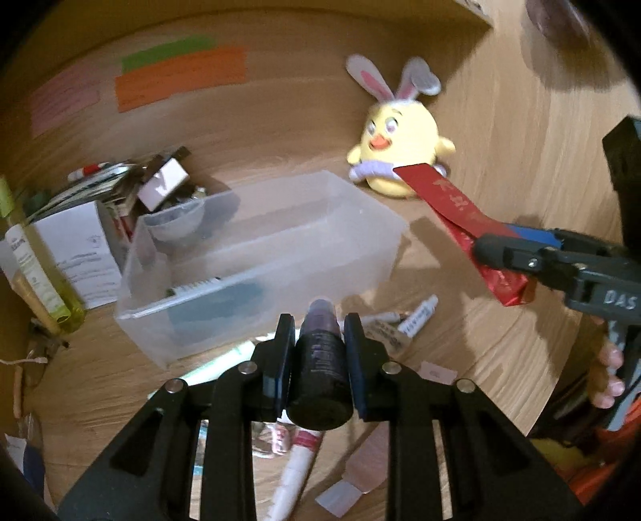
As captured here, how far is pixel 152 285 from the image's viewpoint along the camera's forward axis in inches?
8.25

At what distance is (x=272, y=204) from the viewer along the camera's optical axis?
0.315 metres

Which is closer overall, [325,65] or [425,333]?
[425,333]

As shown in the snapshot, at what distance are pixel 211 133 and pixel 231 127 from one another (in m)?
0.033

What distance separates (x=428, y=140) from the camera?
337mm

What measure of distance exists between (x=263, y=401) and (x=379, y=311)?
0.185 meters

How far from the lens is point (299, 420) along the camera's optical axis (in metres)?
0.076

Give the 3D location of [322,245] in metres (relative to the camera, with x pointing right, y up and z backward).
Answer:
(0.003, 0.018, -0.318)

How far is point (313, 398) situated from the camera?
0.072 meters

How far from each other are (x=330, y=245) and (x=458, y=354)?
203 millimetres

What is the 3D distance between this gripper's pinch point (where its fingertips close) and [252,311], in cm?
8.4

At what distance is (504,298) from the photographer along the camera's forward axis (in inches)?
4.83

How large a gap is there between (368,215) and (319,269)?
0.106 m

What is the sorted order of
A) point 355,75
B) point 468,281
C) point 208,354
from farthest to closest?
point 355,75
point 468,281
point 208,354

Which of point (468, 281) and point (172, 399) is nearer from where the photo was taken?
point (172, 399)

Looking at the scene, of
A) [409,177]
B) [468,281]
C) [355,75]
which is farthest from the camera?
[355,75]

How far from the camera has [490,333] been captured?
0.666 feet

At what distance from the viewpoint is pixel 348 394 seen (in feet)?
0.251

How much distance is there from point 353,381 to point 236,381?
0.134 feet

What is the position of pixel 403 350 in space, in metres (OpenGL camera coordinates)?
(0.066, -0.072, -0.179)

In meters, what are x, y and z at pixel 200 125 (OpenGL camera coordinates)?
(-0.186, 0.208, -0.309)

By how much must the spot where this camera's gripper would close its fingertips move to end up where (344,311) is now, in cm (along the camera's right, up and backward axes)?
(2.4, -1.6, -10.7)

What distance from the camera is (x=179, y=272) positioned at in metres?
0.277

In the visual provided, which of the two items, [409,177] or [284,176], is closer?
[409,177]

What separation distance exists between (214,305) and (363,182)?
39.1cm

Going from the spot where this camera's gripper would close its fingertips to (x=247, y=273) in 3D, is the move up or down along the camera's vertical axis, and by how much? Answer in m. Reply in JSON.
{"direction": "up", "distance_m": 0.025}

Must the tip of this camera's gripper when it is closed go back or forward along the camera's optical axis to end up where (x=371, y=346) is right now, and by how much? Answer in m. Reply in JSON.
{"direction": "back", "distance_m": 0.040}
